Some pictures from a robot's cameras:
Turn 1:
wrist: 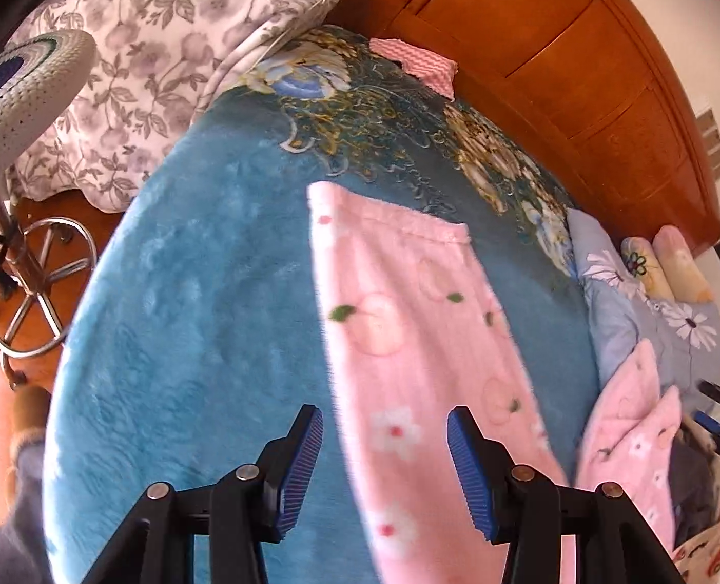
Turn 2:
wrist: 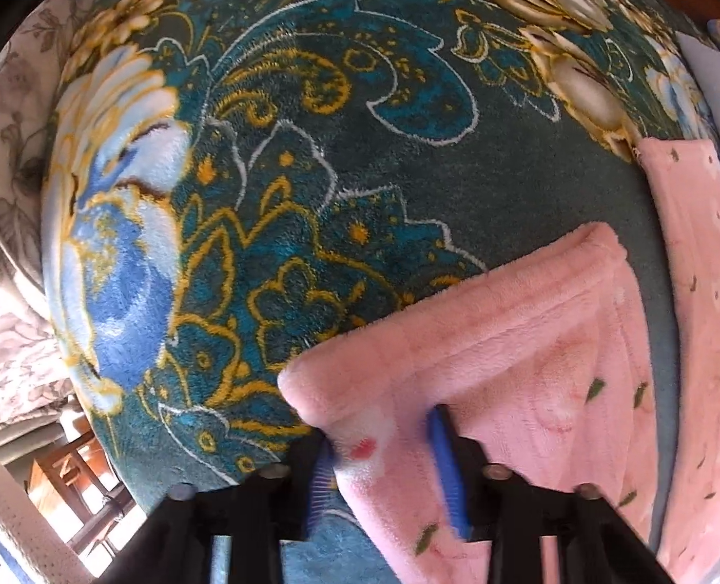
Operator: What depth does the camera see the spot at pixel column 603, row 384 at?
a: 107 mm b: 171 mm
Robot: a
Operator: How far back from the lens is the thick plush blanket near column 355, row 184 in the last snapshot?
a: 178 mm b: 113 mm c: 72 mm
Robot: b
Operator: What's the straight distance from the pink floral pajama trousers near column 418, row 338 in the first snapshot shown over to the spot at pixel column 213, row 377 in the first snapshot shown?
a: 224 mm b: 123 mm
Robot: b
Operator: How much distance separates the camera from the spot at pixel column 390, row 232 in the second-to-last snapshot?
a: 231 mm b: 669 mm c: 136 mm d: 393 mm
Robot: a
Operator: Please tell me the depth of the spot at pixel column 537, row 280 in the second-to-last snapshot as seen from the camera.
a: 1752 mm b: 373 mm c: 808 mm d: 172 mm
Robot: b
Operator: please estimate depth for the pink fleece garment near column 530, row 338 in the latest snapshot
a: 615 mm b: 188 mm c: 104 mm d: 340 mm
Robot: c
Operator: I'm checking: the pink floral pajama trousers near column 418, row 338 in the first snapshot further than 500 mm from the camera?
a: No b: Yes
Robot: a
